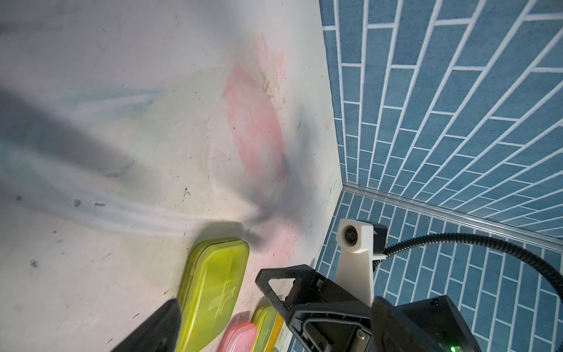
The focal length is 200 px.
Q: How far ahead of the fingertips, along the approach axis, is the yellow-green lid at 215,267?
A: about 7.1 cm
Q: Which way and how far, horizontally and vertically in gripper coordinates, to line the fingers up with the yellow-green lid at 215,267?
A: left: 5.5 cm, down: 5.6 cm
